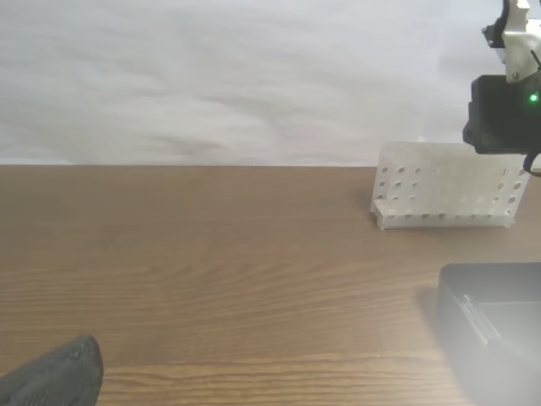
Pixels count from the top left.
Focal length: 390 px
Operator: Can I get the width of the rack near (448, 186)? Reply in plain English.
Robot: The rack near (448, 186): about 105 mm.
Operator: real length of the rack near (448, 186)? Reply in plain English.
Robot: Probably 189 mm.
